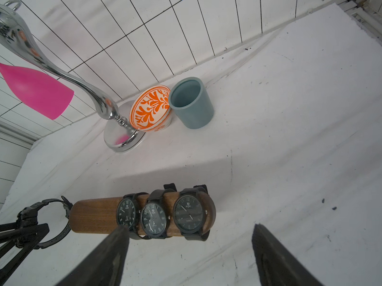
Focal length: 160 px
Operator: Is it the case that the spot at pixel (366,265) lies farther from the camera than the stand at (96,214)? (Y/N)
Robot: N.
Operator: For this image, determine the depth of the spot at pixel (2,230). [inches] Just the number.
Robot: 10.1
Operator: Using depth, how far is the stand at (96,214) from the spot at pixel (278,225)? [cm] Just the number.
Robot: 27.3
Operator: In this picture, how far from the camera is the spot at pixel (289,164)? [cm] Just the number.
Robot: 24.7
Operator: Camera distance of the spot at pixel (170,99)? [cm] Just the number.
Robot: 31.7
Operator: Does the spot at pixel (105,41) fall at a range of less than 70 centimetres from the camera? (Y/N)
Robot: Y.
